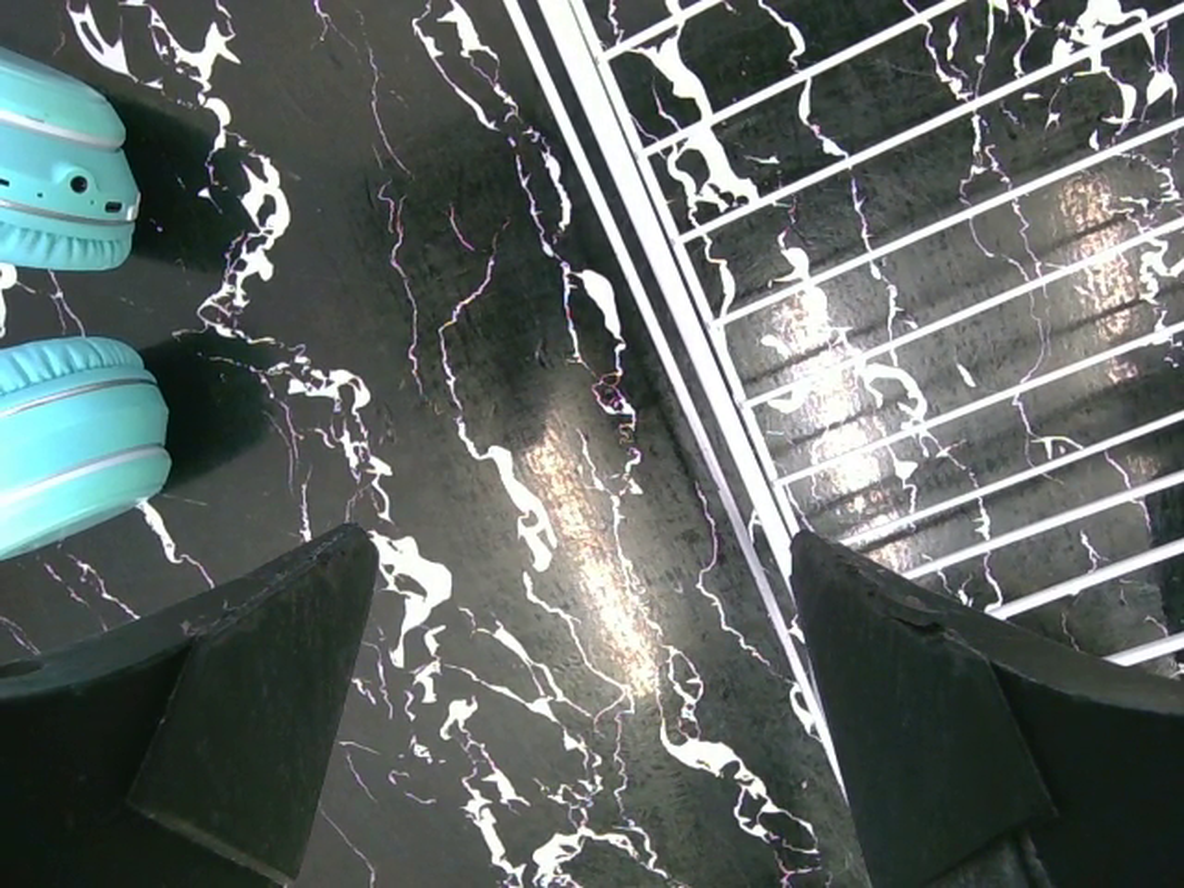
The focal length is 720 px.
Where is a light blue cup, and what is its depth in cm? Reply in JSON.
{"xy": [67, 185], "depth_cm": 20.3}
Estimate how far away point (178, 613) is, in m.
0.095
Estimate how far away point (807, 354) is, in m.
0.259
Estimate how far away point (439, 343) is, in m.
0.265
